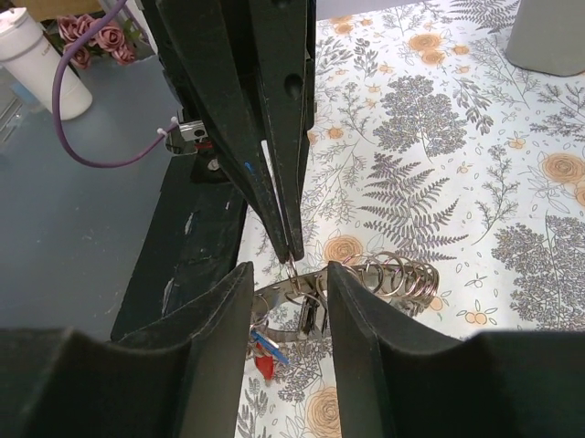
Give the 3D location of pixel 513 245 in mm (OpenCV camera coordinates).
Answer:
(201, 20, 325)

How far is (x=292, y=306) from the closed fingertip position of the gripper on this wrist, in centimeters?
20.3

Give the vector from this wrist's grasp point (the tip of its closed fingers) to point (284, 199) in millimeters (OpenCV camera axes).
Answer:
(-2, -30, 13)

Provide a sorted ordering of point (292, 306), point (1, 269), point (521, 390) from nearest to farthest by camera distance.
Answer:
point (521, 390)
point (292, 306)
point (1, 269)

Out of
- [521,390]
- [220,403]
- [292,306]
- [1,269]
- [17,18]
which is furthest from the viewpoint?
[17,18]

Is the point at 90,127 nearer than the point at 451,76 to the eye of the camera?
No

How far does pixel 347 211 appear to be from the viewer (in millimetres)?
389

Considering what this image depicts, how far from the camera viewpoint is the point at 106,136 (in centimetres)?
58.5

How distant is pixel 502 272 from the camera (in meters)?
0.314

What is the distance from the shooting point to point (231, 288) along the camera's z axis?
0.355 feet

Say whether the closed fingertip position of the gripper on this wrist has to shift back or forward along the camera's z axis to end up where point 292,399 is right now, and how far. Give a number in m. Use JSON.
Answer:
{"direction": "forward", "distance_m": 0.148}

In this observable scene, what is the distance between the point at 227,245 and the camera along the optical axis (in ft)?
1.323

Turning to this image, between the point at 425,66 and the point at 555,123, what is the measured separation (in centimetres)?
18.2

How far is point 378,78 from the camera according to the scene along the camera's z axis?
501 mm

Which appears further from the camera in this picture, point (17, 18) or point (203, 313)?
point (17, 18)

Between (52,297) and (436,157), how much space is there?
1.557 feet

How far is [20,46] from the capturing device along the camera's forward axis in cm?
53.5

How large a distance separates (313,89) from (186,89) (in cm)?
6.4

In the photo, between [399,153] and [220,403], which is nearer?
[220,403]

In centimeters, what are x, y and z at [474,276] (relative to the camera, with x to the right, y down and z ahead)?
(16.2, 4.8, 31.7)

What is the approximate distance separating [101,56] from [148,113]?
10.99 inches

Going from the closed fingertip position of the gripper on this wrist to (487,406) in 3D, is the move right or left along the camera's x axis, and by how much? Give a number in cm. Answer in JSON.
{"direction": "right", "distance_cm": 1.9}

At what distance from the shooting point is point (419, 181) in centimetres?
38.9

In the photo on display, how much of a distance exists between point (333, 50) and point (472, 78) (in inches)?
8.56

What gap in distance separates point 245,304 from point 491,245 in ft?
0.948

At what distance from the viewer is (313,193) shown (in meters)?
0.413

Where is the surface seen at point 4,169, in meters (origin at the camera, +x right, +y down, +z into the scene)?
(-0.492, -0.092, 0.605)
